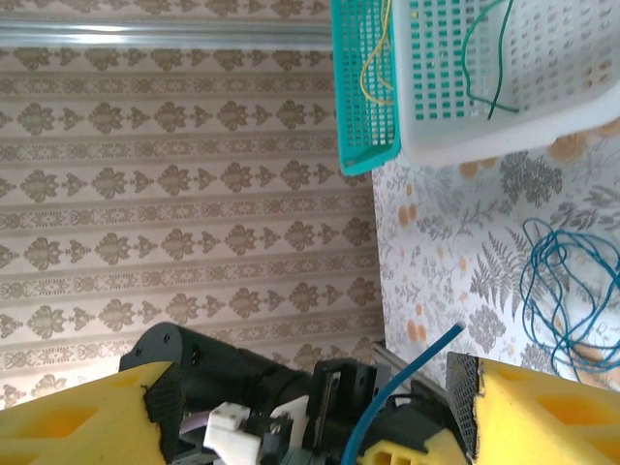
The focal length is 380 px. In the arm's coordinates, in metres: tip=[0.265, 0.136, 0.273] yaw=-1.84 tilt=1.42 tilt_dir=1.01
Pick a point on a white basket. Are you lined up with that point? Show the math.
White basket: at (560, 48)
Going straight down, the gripper lands: right of the picture
Offset right in the picture ≈ -0.211 m
Offset up in the picture ≈ 0.150 m
Picture right, in the arm's axes = (cos(yaw), sin(yaw)) = (cos(-1.84), sin(-1.84)) = (-0.266, -0.964)
Picture up, in the arm's axes = (-sin(yaw), cos(yaw)) = (0.964, -0.266)
Move = offset right × picture right + offset up × picture up = -0.211 × (-0.266, -0.964) + 0.150 × (0.964, -0.266) = (0.201, 0.164) m
Target = tip + move = (0.265, 0.136) + (0.201, 0.164) = (0.466, 0.300) m
Distance to move = √(0.201² + 0.164²) = 0.259 m
Lined up (within 0.02 m)? 0.259 ≥ 0.02, so no
